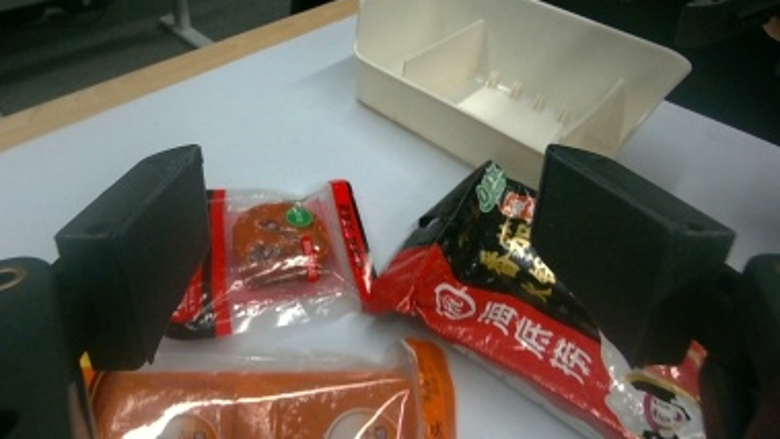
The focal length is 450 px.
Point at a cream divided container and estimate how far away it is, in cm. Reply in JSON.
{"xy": [505, 77], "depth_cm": 43.5}
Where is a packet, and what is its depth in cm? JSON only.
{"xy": [287, 260], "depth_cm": 26.3}
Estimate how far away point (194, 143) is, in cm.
36.3
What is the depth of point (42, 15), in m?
1.751
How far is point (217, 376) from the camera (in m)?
0.221
